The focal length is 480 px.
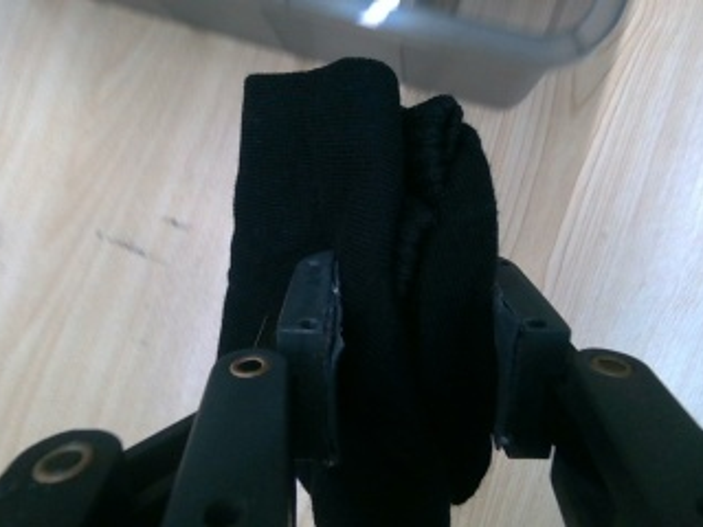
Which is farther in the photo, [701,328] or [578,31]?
[701,328]

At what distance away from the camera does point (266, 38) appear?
0.754 ft

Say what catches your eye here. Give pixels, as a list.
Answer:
- folded black sock (372, 231)

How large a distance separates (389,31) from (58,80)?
0.656ft

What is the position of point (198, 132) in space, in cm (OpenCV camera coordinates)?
(-7.9, -6.8, 24.7)

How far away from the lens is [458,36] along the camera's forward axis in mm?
154

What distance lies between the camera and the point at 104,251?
25.1cm

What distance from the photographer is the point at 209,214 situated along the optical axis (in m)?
0.244

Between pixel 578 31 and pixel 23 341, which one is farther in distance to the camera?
pixel 23 341

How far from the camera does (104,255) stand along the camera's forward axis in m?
0.251

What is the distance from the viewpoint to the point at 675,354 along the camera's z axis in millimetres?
217

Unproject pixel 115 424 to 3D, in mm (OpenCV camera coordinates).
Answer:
(-122, 84, 246)

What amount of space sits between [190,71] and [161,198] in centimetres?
6.8

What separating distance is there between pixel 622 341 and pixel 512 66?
13.6 cm

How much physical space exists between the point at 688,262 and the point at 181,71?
266 mm

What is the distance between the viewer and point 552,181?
22.5 cm

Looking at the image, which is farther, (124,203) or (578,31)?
(124,203)

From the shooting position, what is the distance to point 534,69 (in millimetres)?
153
